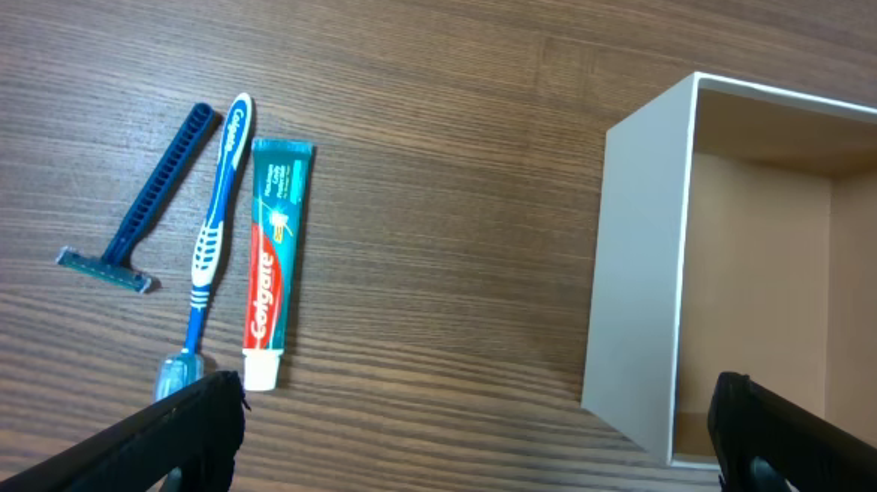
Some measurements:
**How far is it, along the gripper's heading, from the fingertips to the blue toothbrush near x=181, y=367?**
~12.9cm.

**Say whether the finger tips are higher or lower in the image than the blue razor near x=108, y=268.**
Lower.

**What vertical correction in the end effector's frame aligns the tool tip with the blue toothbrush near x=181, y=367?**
Down 11.2cm.

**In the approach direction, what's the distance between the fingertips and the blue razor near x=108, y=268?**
~14.8cm.

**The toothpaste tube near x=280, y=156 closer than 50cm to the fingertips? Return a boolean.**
True

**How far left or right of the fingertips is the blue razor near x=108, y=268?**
Left 19.7cm.

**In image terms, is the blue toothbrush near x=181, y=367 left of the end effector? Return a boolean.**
True

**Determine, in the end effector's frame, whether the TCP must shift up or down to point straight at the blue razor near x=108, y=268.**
Down.

